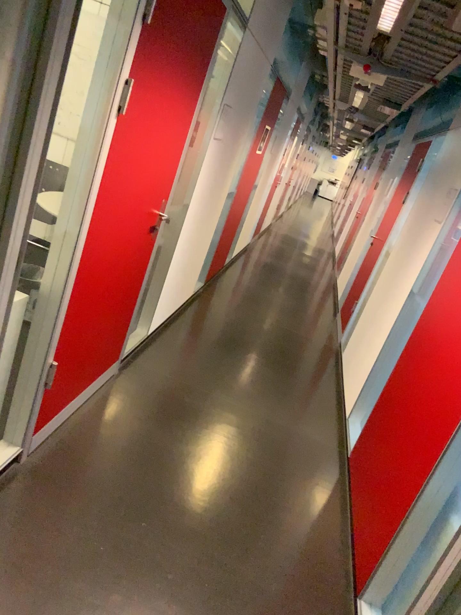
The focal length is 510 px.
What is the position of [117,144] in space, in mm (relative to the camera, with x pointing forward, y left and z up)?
(1905, 419, 585)

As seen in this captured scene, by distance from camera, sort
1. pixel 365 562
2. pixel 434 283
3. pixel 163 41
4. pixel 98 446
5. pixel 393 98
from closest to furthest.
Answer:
pixel 163 41 → pixel 365 562 → pixel 98 446 → pixel 434 283 → pixel 393 98

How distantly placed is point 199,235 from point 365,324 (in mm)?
1517

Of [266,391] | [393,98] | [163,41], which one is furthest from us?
[393,98]

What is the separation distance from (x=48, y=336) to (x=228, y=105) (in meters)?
2.14

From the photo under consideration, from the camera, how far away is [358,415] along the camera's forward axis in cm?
305

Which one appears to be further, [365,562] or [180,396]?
[180,396]

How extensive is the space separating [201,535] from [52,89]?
180 cm

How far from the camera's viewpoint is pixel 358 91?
421cm

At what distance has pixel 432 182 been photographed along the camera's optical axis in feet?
12.9

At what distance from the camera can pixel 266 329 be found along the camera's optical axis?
4766 mm

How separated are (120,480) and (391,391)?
139cm

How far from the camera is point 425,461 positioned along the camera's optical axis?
6.20ft

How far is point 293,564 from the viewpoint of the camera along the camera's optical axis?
2182 millimetres

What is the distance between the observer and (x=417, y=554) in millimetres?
1830

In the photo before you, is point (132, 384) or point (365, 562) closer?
point (365, 562)

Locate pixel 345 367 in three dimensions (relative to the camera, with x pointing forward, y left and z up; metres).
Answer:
(4.09, -0.93, -0.53)

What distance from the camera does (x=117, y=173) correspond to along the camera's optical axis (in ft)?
6.63

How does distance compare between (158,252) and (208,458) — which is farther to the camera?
(158,252)

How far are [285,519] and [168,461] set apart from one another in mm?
630

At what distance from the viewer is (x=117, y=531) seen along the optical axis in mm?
2012

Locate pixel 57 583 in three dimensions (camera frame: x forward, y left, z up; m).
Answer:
(1.73, 0.58, -0.96)

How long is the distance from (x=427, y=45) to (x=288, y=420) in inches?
91.6
